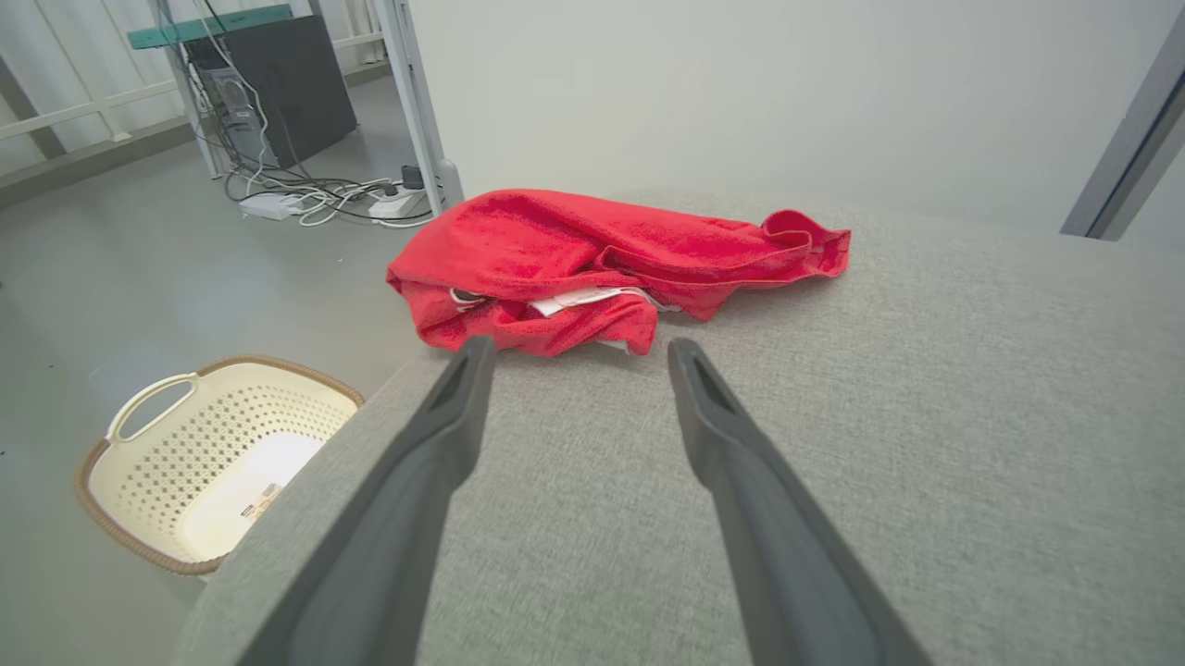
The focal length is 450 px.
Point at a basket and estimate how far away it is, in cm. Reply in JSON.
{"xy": [200, 454], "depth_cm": 60.2}
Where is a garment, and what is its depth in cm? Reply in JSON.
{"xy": [601, 264], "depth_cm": 25.7}
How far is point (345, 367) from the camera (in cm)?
91.3
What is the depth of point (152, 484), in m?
0.557
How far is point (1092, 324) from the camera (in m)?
0.232
